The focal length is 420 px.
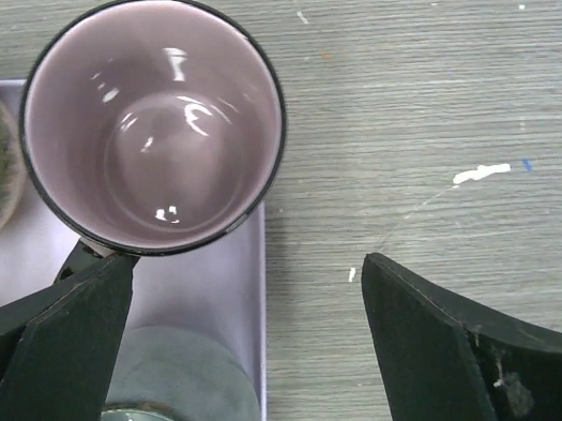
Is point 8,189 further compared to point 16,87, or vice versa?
point 16,87

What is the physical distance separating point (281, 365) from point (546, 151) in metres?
0.191

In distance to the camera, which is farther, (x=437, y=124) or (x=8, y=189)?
(x=437, y=124)

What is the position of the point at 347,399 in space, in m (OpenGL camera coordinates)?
(0.038, -0.109, -0.245)

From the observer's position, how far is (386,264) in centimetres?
13.0

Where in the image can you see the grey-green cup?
(183, 400)

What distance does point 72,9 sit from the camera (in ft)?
0.727

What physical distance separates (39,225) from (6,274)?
3.4 cm

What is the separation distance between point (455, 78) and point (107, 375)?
0.222 meters

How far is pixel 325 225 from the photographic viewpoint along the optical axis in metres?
0.238

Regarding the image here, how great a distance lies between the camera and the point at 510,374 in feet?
0.219

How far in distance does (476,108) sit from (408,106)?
1.49 inches

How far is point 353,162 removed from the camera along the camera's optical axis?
0.236 meters

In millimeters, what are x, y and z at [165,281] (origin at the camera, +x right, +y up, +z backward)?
(-65, -40, -232)

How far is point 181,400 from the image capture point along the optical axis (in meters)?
0.156

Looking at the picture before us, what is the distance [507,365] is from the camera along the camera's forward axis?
6.7 cm

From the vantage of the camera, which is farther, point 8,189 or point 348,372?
point 348,372

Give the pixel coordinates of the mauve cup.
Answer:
[153,126]

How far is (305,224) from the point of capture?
0.777ft
